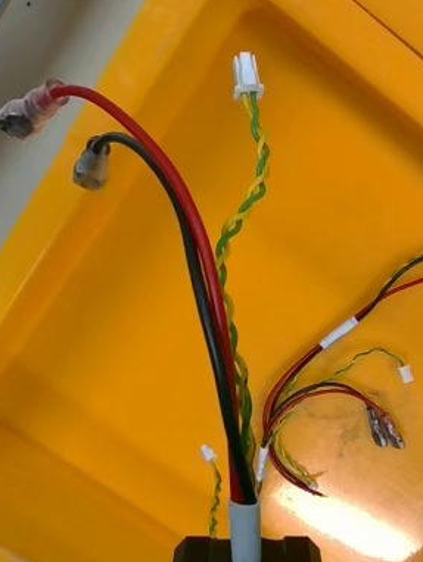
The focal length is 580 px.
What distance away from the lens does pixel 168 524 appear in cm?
35.2

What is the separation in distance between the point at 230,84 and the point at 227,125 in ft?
0.06

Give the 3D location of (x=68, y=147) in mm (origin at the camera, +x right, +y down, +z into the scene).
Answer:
(-50, -46, 205)

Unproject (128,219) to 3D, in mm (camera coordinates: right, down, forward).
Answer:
(-39, -29, 282)

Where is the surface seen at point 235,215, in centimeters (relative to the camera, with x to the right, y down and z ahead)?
(1.1, -2.9, 25.8)

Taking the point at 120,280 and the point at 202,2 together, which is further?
the point at 120,280

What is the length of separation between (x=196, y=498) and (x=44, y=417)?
99 mm

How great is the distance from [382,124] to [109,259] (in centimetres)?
14.4

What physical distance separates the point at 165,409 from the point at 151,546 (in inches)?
3.40

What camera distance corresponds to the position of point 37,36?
0.849 ft

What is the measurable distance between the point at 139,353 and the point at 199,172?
0.10 m

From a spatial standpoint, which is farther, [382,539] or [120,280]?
[382,539]

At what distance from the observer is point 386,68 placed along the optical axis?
177mm

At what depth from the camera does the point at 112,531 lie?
333 millimetres

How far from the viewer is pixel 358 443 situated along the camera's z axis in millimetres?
306

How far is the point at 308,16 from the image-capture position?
0.575 feet

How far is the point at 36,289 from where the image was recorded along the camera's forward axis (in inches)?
9.93

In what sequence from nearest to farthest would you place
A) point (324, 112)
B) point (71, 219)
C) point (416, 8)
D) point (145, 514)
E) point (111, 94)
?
point (416, 8) → point (111, 94) → point (71, 219) → point (324, 112) → point (145, 514)

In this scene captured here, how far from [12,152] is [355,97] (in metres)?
0.16

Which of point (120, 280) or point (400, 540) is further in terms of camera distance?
point (400, 540)

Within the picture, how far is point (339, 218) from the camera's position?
262 mm

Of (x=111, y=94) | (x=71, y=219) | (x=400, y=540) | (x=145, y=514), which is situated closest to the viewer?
(x=111, y=94)

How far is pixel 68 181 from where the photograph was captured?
0.21 metres
